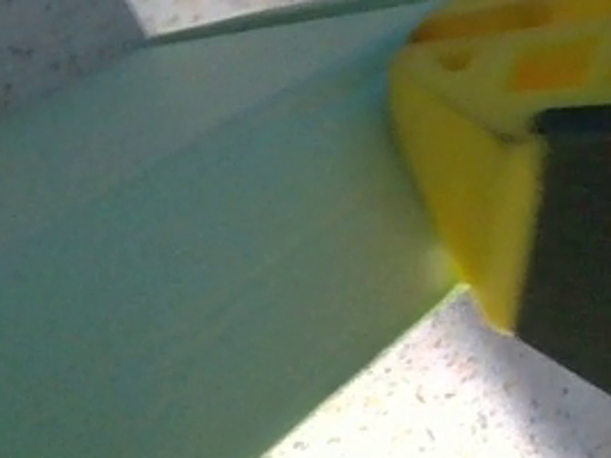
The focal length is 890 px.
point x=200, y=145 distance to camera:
0.116 m
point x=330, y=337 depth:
0.125 m
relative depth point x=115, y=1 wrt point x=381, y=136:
0.098 m
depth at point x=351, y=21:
0.154 m
